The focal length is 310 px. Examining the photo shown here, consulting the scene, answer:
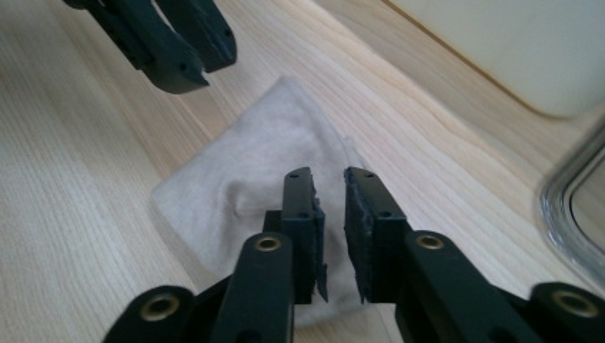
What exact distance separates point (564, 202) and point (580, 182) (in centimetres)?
1.8

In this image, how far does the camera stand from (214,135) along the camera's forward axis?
169 mm

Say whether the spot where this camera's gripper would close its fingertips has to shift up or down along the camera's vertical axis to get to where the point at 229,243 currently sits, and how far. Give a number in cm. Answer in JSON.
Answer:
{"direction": "down", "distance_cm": 2.0}

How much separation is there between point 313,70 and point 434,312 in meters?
0.166

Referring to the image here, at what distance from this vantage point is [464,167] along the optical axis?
16.9cm

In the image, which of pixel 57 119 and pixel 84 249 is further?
pixel 57 119

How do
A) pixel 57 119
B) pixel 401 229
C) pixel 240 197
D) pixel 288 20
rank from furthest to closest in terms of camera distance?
pixel 288 20 → pixel 57 119 → pixel 240 197 → pixel 401 229

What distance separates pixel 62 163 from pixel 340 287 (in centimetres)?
15.0

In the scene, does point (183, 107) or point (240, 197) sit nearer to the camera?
point (240, 197)

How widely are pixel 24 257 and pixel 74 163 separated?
4.7 cm

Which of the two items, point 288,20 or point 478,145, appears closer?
point 478,145

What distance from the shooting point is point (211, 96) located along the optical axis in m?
0.180

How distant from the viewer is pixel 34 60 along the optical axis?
0.604ft

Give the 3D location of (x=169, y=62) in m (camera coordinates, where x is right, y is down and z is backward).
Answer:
(-0.049, -0.040, -0.114)

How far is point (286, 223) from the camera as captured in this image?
7.0 cm

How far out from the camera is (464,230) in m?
0.153

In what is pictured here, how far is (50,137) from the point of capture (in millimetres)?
162

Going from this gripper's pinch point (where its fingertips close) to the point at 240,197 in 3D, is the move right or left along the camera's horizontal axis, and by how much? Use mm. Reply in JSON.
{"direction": "left", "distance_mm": 32}

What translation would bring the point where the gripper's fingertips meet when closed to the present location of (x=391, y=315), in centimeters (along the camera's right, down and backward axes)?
(3.0, 5.6, -2.1)

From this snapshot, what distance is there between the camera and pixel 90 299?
5.11 inches

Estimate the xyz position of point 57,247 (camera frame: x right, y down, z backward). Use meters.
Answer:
(-0.110, 0.034, -0.138)

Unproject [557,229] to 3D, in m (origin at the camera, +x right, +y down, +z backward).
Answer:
(0.129, 0.029, -0.155)

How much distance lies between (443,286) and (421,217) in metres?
0.108

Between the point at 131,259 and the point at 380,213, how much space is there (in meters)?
0.119

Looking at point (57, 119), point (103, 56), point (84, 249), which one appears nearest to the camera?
point (84, 249)

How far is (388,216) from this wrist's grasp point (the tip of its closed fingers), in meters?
0.044

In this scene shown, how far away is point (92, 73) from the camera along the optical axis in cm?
18.2
